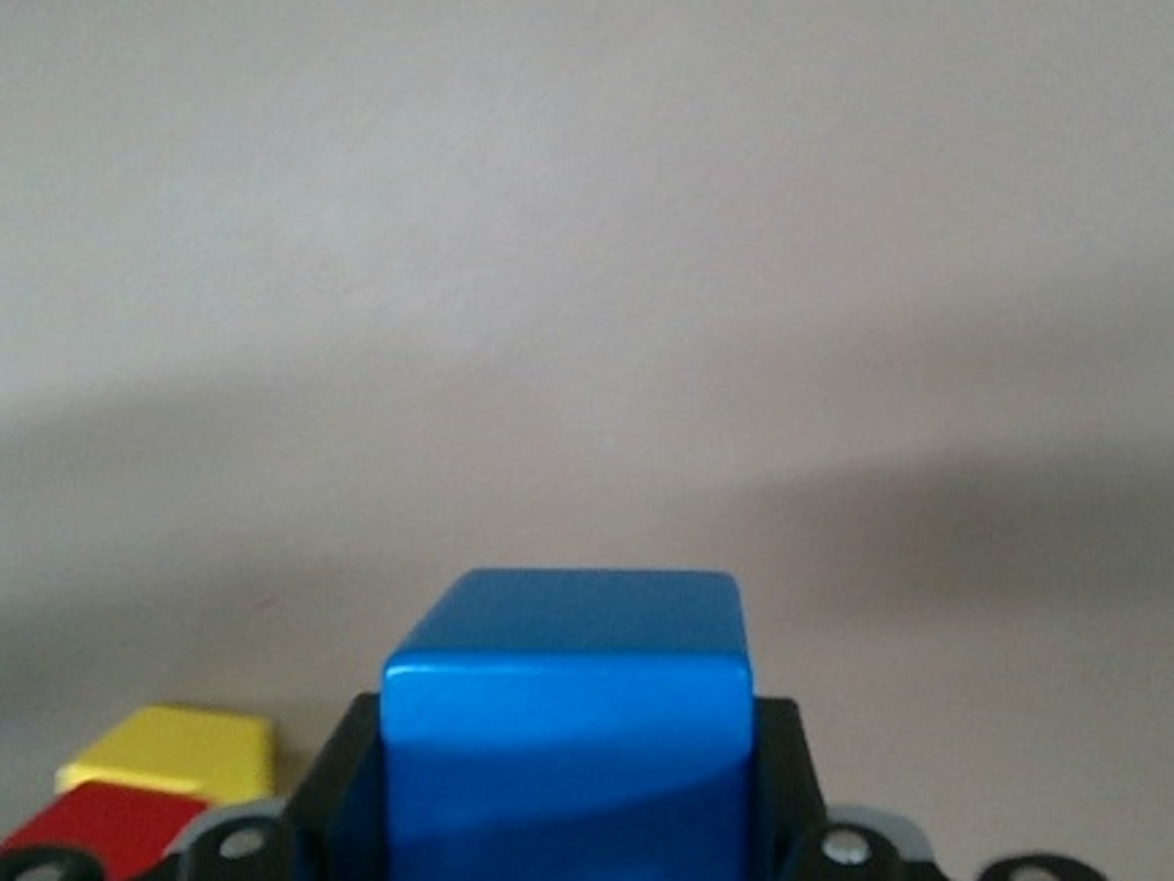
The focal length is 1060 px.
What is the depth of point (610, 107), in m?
0.346
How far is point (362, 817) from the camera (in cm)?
13.3
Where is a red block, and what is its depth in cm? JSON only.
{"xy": [129, 825], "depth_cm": 32.9}
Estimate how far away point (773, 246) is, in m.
0.345
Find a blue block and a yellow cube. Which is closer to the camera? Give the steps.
Blue block: at (563, 708), depth: about 13.8 cm
Yellow cube: at (213, 757), depth: about 36.6 cm
Depths: 13.8 < 36.6
Closer to the camera: blue block
